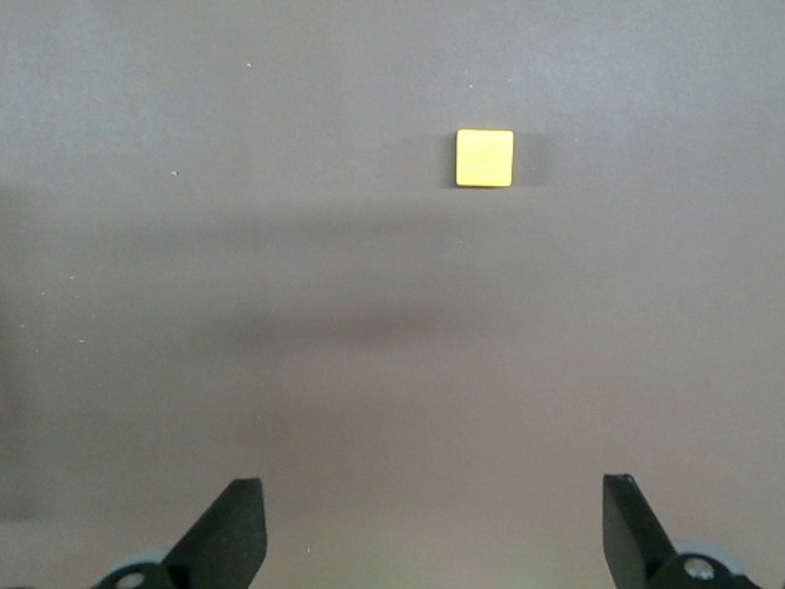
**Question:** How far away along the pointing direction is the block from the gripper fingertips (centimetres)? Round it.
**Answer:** around 39 centimetres

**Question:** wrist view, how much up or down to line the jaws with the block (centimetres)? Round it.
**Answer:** up 13 centimetres

